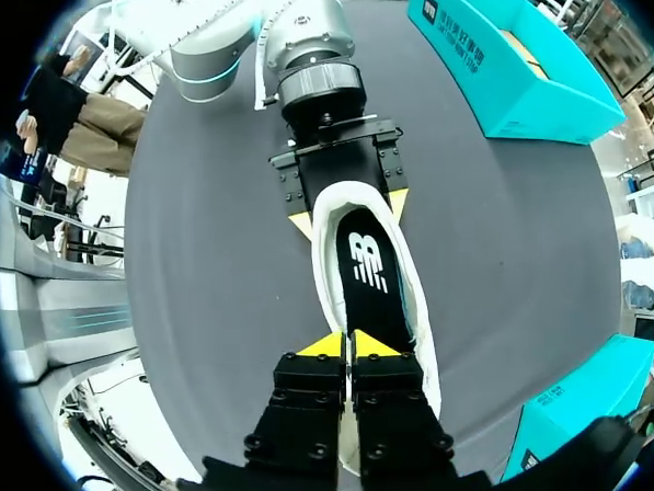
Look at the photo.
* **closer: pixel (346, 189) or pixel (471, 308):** Pixel (346, 189)
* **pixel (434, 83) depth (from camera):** 26 cm
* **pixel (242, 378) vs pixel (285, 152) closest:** Pixel (285, 152)
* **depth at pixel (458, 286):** 23 cm
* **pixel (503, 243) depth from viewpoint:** 22 cm
